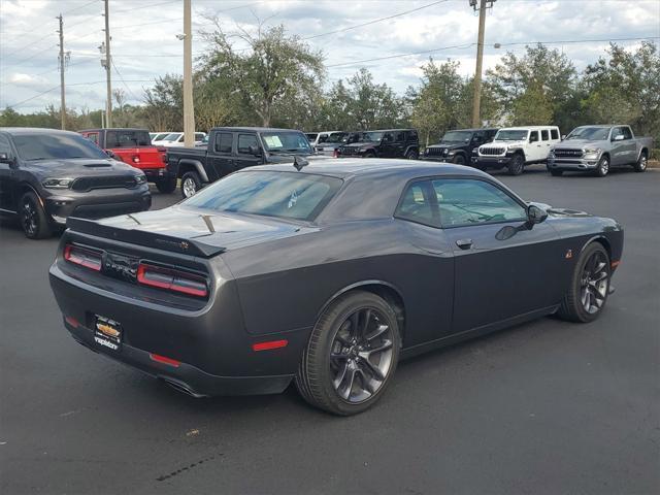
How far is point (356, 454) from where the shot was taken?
11.4 ft

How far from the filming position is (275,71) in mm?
36219

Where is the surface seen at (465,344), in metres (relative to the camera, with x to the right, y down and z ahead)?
(1.09, 0.79, 5.25)

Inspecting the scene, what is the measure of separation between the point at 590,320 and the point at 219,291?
3933 millimetres

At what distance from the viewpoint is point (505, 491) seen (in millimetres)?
3125

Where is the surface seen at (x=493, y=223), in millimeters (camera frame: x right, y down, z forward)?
(1246, -185, 4961)

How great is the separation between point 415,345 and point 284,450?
129cm

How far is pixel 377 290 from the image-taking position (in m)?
4.12

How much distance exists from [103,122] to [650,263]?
74257 mm

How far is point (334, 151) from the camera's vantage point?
25.0m

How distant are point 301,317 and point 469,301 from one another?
1.55 metres

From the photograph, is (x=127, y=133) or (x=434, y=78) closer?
(x=127, y=133)

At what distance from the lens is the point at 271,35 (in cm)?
3578

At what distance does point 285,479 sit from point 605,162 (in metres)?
23.8

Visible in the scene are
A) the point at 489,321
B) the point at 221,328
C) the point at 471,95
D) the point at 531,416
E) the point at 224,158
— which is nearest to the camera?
the point at 221,328

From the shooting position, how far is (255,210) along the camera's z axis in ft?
14.8

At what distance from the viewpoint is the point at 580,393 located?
4.31m

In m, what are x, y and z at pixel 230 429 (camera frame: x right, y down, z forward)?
(-0.57, 1.05, 3.75)

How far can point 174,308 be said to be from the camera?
345cm

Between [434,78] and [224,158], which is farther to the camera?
[434,78]

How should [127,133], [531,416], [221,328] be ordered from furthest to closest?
1. [127,133]
2. [531,416]
3. [221,328]

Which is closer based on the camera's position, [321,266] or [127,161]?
[321,266]

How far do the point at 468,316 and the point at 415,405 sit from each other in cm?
90
